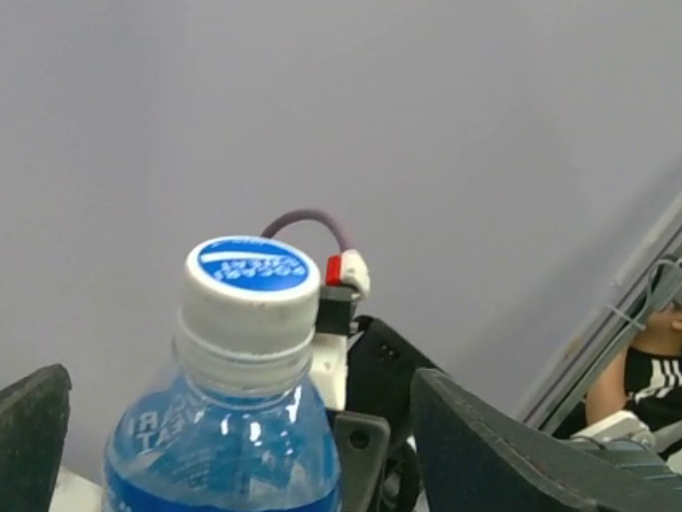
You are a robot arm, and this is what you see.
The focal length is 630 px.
If you slide a sheet of paper down over the printed photo from its top edge, which of the bottle at pixel (221, 507) or the white cap at pixel (250, 306) gets hidden first?
The white cap.
Sweeping a ruler's edge top-to-bottom across the picture, which object does it meet first, the bottle at pixel (221, 507) or the white cap at pixel (250, 306)?
The white cap.
